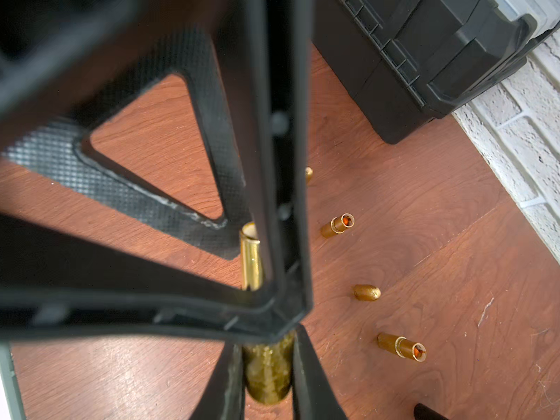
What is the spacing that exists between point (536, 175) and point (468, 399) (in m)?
0.36

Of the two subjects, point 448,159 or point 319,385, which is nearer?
point 319,385

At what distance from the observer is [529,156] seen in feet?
1.35

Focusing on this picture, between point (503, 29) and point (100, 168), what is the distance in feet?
1.19

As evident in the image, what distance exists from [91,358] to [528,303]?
58.8 cm

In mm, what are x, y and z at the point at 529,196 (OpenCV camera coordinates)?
(445, -22, 433)

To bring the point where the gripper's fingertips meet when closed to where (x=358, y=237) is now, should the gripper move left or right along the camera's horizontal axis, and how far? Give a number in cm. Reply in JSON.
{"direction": "right", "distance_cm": 11.4}

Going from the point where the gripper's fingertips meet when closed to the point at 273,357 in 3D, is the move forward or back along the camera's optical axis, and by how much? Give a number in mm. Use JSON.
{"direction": "back", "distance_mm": 21}

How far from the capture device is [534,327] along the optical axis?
363mm

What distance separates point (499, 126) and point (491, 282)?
261 mm

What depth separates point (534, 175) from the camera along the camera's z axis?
41.6 centimetres

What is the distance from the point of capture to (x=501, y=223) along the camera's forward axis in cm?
40.7

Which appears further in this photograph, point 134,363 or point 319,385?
point 134,363

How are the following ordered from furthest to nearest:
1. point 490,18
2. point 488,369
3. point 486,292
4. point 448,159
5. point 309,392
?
point 448,159 → point 486,292 → point 488,369 → point 490,18 → point 309,392

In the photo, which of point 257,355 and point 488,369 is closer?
point 257,355

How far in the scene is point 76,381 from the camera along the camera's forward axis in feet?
0.75

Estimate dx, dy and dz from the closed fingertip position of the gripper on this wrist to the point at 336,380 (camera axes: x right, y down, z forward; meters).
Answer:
(0.068, 0.139, 0.186)

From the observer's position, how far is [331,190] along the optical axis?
351 millimetres

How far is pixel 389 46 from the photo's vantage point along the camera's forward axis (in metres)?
0.31

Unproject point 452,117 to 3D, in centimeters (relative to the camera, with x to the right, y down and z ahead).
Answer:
(32.6, -16.3, 45.4)

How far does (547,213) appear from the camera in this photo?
421 millimetres

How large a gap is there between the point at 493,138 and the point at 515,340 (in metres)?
0.32

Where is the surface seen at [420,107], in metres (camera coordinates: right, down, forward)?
(0.182, -0.123, 0.308)

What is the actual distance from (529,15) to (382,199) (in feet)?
0.76

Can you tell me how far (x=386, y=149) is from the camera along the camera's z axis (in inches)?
15.63

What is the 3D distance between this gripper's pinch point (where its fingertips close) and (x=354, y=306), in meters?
0.25

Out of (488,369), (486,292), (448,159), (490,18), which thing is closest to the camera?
(490,18)
